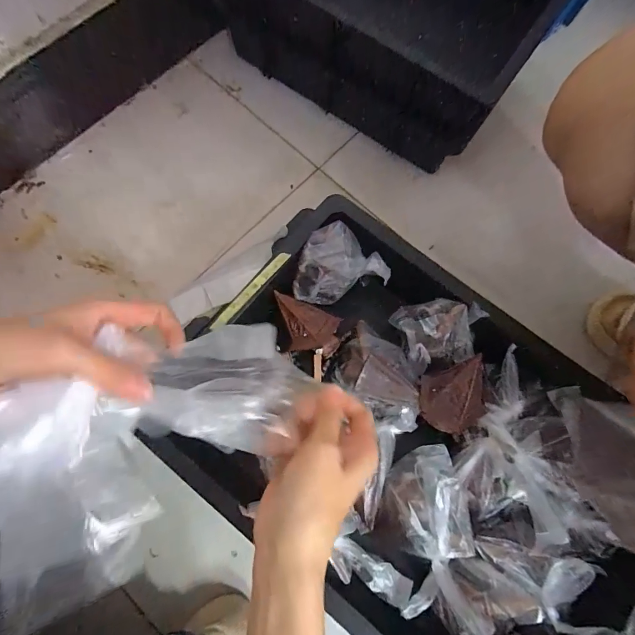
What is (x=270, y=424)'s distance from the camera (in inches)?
9.34

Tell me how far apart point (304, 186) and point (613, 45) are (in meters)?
0.388

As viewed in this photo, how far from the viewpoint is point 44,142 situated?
0.559 meters

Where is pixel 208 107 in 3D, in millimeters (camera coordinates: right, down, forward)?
(-177, -343, 597)

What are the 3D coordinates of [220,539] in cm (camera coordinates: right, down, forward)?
(-12.3, 28.3, 46.6)

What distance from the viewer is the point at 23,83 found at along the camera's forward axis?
49.0cm

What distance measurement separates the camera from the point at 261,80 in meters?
0.617

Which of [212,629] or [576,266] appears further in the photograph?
[576,266]

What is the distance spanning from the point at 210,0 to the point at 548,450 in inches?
28.93

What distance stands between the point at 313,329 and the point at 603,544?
0.332m

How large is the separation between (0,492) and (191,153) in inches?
20.11

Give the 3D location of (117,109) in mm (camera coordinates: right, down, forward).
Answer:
(-321, -334, 587)

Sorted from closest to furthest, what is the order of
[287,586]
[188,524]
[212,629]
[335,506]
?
[287,586], [335,506], [212,629], [188,524]

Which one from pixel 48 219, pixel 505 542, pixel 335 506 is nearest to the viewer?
pixel 335 506

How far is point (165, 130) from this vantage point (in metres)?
0.584

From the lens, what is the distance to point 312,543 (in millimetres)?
206

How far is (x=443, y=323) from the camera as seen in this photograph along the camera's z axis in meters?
0.372

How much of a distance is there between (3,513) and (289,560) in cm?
17.0

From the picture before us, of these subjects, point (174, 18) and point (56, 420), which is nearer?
point (56, 420)

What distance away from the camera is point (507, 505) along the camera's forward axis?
36.4 centimetres

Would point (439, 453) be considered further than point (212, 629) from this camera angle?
No

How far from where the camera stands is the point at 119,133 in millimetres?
582

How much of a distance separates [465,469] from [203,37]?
0.736 meters
